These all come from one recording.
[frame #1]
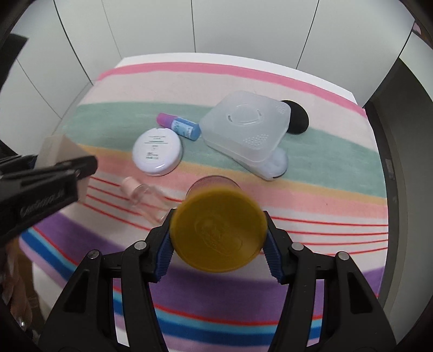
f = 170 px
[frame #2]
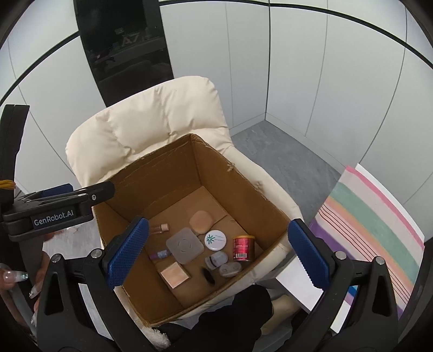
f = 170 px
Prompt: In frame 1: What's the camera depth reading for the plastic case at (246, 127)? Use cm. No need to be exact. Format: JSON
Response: {"result_cm": 16}

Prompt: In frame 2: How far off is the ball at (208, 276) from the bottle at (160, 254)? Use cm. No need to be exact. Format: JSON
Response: {"result_cm": 14}

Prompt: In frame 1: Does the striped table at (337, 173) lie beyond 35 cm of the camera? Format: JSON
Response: {"result": false}

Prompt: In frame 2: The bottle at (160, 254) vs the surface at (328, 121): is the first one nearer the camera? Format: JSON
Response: {"result": true}

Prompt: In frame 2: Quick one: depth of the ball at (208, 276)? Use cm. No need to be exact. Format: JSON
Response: {"result_cm": 36}

